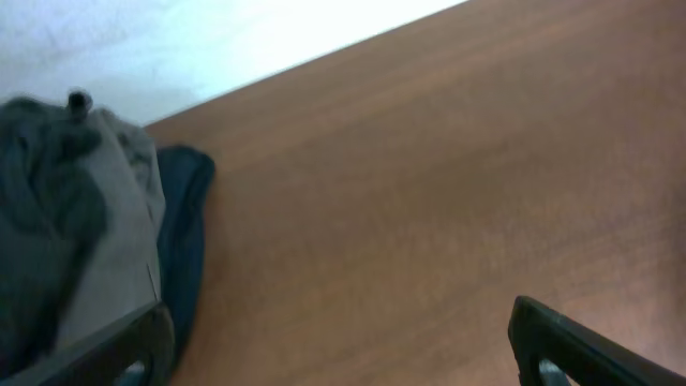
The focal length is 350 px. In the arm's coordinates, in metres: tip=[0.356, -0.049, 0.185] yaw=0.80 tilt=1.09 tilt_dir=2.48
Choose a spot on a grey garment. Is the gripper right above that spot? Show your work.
Grey garment: at (118, 288)
Going straight down, the gripper lands: below the image
Gap right in the image ≈ -0.184 m
Gap up in the image ≈ 0.060 m
Image right, in the arm's axes = (cos(yaw), sin(yaw)) = (cos(0.80), sin(0.80)) = (0.697, 0.717)
Image up, in the arm's axes = (-sin(yaw), cos(yaw)) = (-0.717, 0.697)
Move = gap right × image right + gap up × image up = -0.184 × (0.697, 0.717) + 0.060 × (-0.717, 0.697) = (-0.171, -0.090) m
Target = tip + move = (0.356, -0.049) + (-0.171, -0.090) = (0.185, -0.139) m
Distance to move = √((-0.171)² + (-0.090)²) = 0.193 m
Lined up (within 0.02 m)? 0.193 ≥ 0.02, so no
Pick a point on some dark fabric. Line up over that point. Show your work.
Dark fabric: at (187, 166)
Going straight down, the gripper lands: below the image
Gap right in the image ≈ -0.197 m
Gap up in the image ≈ 0.207 m
Image right, in the arm's axes = (cos(yaw), sin(yaw)) = (cos(0.80), sin(0.80)) = (0.697, 0.717)
Image up, in the arm's axes = (-sin(yaw), cos(yaw)) = (-0.717, 0.697)
Move = gap right × image right + gap up × image up = -0.197 × (0.697, 0.717) + 0.207 × (-0.717, 0.697) = (-0.286, 0.003) m
Target = tip + move = (0.356, -0.049) + (-0.286, 0.003) = (0.070, -0.046) m
Distance to move = √((-0.286)² + 0.003²) = 0.286 m
Lined up to begin with (within 0.02 m)? 0.286 ≥ 0.02, so no
